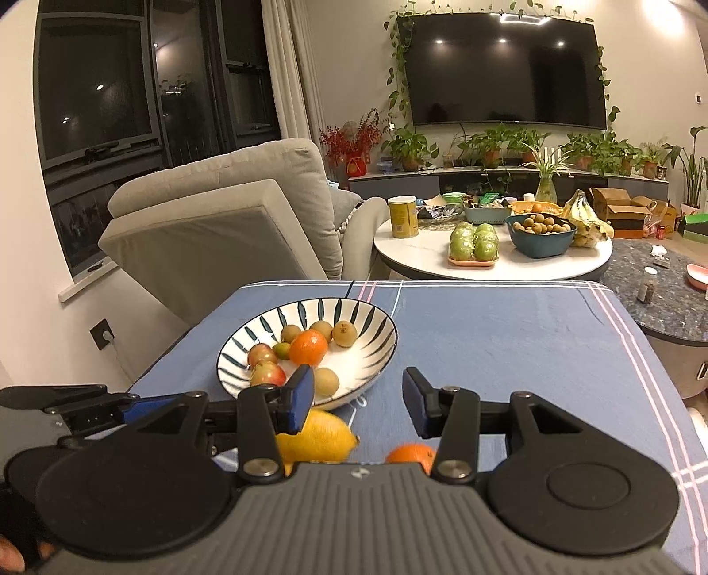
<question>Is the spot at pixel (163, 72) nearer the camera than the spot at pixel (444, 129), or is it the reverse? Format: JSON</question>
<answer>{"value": "spot at pixel (163, 72)"}</answer>
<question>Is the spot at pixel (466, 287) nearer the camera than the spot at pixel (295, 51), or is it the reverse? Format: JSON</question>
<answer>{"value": "spot at pixel (466, 287)"}</answer>
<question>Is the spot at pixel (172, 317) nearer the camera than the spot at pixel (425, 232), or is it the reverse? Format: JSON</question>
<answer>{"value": "spot at pixel (425, 232)"}</answer>
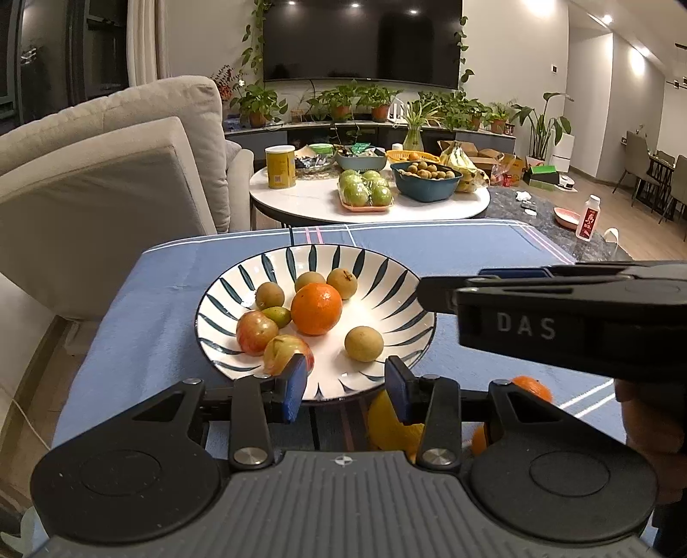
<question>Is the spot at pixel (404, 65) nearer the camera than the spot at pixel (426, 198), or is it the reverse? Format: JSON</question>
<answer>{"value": "spot at pixel (426, 198)"}</answer>
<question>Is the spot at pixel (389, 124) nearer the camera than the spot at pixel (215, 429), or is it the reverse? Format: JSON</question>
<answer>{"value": "spot at pixel (215, 429)"}</answer>
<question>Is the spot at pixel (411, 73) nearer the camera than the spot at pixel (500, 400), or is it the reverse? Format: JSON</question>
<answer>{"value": "spot at pixel (500, 400)"}</answer>
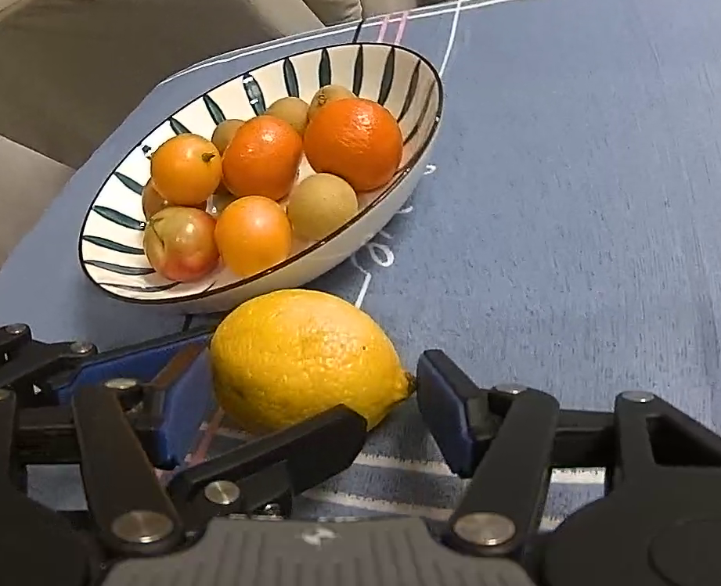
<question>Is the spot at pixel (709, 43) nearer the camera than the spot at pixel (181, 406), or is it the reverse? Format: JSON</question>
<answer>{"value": "spot at pixel (181, 406)"}</answer>
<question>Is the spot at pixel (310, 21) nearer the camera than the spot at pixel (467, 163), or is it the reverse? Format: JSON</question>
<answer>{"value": "spot at pixel (467, 163)"}</answer>
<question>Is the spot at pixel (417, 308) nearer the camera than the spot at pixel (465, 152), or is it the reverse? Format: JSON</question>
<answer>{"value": "spot at pixel (417, 308)"}</answer>
